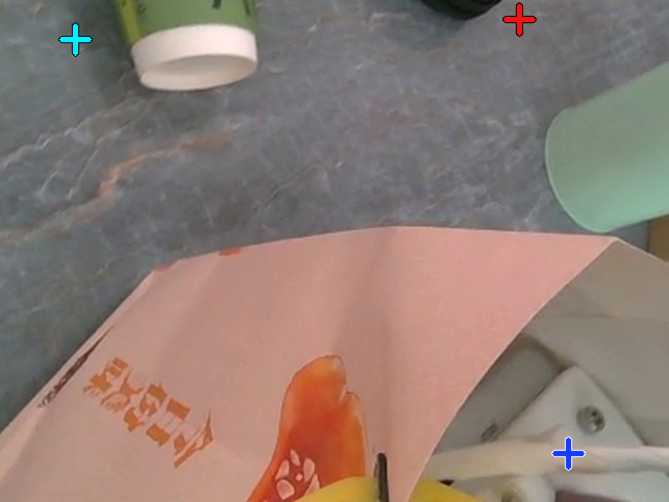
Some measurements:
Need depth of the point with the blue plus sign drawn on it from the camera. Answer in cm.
12.5
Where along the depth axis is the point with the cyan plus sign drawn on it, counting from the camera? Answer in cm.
35.7
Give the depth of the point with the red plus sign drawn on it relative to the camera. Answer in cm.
53.1
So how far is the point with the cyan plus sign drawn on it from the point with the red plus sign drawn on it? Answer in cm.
34.3
